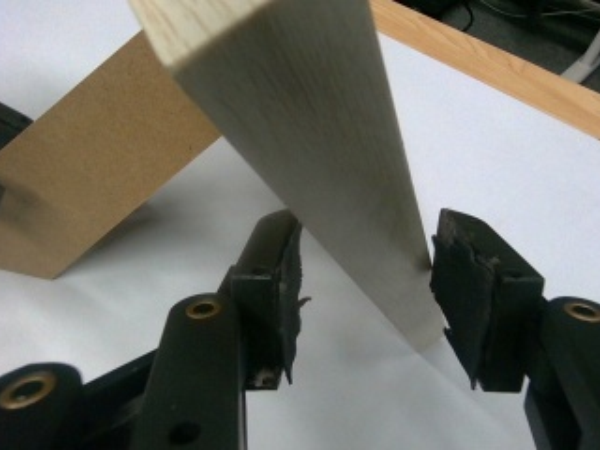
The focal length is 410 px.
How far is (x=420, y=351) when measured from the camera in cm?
20.3

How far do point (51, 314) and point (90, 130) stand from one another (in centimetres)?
10.5

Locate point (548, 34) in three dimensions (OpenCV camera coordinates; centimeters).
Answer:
(96.5, -74.1, 150.9)

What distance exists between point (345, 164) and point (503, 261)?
0.037 meters

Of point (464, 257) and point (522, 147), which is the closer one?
point (464, 257)

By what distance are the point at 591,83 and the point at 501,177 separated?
1450 mm

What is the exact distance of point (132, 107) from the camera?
0.169 metres

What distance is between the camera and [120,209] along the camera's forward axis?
19.1cm

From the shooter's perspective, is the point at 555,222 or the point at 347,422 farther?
the point at 555,222

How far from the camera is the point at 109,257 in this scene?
9.42 inches

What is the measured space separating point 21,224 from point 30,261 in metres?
0.026

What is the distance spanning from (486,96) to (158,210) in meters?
0.271

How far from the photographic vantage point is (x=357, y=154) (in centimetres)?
6.1

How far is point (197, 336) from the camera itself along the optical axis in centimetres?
6.4

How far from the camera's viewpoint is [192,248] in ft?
0.796

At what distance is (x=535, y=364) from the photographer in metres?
0.066

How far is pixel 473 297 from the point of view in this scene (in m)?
0.076

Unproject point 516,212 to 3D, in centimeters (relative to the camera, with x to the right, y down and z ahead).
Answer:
(14.1, -0.8, 25.6)

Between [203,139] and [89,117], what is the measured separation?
4.8cm

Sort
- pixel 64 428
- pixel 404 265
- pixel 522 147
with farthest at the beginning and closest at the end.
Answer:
pixel 522 147 → pixel 404 265 → pixel 64 428

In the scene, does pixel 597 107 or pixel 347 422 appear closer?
pixel 347 422

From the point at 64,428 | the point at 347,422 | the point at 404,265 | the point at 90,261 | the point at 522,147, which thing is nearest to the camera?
the point at 64,428

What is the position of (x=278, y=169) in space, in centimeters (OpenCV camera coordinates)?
(-0.3, -0.8, 5.8)
